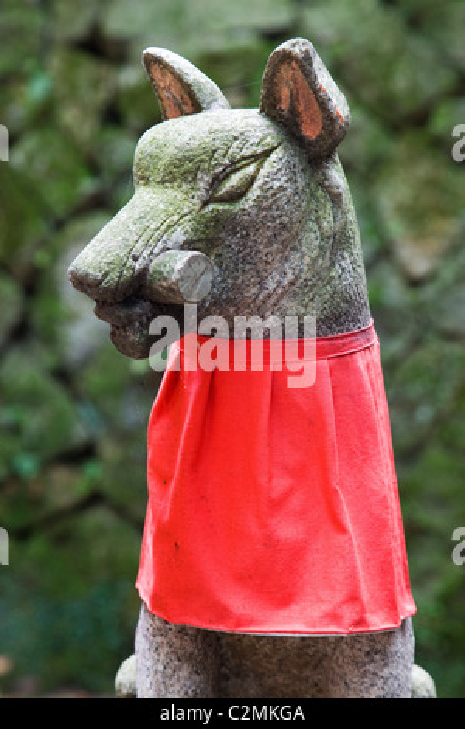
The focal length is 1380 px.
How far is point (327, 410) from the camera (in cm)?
126.3
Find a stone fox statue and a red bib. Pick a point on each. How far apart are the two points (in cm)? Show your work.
Stone fox statue: pixel (254, 439), depth ≈ 126.4 cm
Red bib: pixel (276, 494), depth ≈ 126.0 cm
Gap across the image ≈ 5.3 cm
Depth gap = 126.4 − 126.0 = 0.4 cm
Total distance = √(gap across the image² + depth gap²) = √(5.3² + 0.4²) = 5.3 cm
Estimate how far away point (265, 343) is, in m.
1.260
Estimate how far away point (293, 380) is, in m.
1.263
